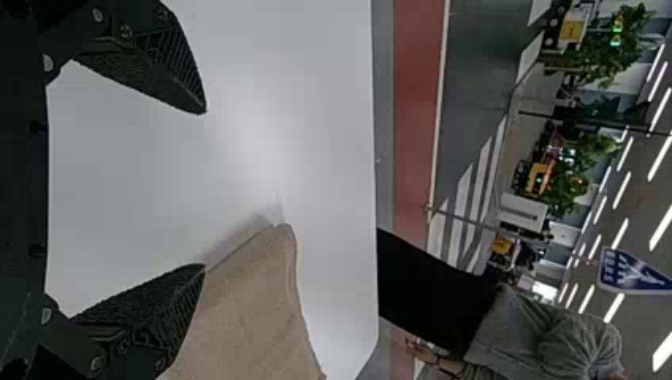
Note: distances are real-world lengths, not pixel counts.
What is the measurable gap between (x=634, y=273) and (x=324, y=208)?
10.258ft

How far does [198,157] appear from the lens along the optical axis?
0.304 metres

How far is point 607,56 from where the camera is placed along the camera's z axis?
6.944m

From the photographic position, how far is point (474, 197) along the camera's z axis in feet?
18.102

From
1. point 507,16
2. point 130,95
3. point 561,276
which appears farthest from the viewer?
point 561,276

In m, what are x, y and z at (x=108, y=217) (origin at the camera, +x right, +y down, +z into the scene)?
(-0.170, 0.022, 0.255)

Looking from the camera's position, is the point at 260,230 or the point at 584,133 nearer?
the point at 260,230

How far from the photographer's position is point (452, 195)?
4.423m

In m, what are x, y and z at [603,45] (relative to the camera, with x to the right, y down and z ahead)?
(5.500, -2.963, 7.001)

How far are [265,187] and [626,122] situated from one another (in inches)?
273.29

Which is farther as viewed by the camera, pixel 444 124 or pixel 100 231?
pixel 444 124

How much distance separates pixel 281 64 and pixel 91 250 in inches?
9.28

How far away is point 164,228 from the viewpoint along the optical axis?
294 mm

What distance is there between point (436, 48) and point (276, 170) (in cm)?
273.4

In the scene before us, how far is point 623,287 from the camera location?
2.484 meters

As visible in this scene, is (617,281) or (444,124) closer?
(617,281)

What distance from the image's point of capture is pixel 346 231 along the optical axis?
56.4 centimetres

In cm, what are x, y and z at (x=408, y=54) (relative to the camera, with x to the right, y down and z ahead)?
(49.4, -92.2, 235.1)

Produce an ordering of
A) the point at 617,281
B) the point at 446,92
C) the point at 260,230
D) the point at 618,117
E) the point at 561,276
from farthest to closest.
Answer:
1. the point at 561,276
2. the point at 618,117
3. the point at 446,92
4. the point at 617,281
5. the point at 260,230

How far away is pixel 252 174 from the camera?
1.189 feet

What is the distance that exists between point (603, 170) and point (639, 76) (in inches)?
93.24

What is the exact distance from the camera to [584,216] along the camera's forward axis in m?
9.050

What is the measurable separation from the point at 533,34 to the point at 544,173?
3.471 meters
